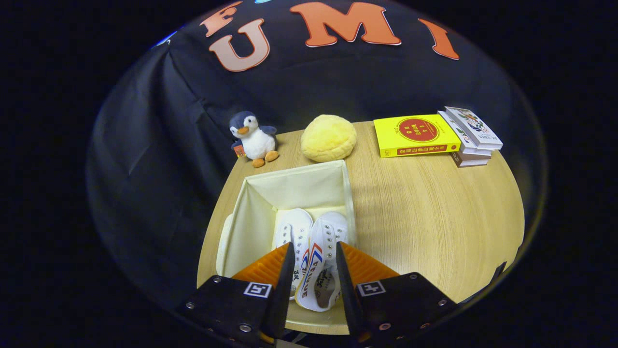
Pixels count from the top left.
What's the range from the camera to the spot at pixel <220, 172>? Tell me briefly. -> Looks like 86.7 centimetres.
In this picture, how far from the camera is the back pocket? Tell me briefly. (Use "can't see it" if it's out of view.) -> can't see it
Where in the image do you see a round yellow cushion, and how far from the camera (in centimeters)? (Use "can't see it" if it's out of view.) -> <329, 137>, 40.2 centimetres
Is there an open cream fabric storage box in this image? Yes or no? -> Yes
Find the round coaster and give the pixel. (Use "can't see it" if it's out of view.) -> can't see it
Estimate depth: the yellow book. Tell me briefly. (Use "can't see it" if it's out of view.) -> The depth is 38.5 centimetres.
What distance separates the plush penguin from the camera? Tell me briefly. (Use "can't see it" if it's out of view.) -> Its depth is about 49.4 centimetres.
